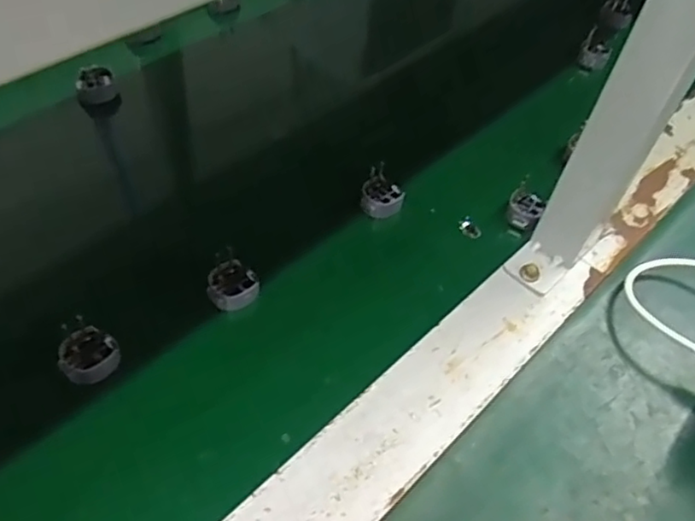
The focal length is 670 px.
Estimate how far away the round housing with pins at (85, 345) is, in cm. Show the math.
Opposite edges: (63, 339), (113, 371)
Actual size ≈ 3.1 cm
Size in the image = √((113 − 63)² + (371 − 339)²) = 59 px
Distance from the camera = focal length × actual size / size in the image = 670 × 3.1 / 59 = 35.2 cm
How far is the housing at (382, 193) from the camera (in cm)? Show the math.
Opposite edges: (381, 161), (381, 219)
Actual size ≈ 3.9 cm
Size in the image = 219 − 161 = 58 px
Distance from the camera = focal length × actual size / size in the image = 670 × 3.9 / 58 = 45.1 cm
